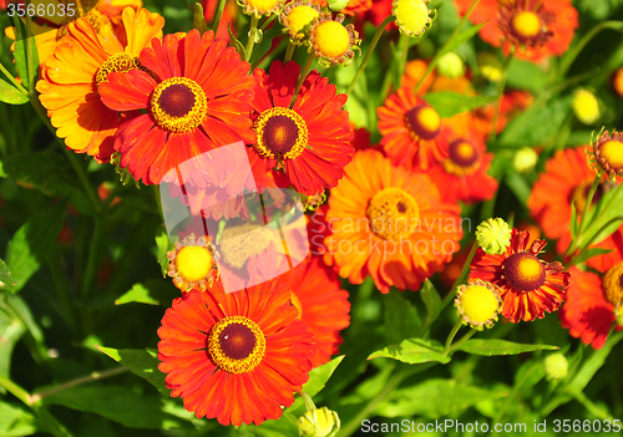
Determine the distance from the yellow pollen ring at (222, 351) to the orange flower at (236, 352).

They're about 0.5 centimeters apart.

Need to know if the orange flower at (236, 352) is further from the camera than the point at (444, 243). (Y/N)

N.

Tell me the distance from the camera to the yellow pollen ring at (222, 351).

It's 27.0 centimeters away.

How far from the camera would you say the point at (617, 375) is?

The point at (617, 375) sits about 37.0 centimeters away.

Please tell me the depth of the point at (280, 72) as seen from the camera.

I'd estimate 26.9 centimeters.

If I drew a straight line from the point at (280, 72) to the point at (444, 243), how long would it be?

Straight line: 9.4 centimeters.

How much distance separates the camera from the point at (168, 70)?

The camera is 25.2 centimeters from the point at (168, 70).

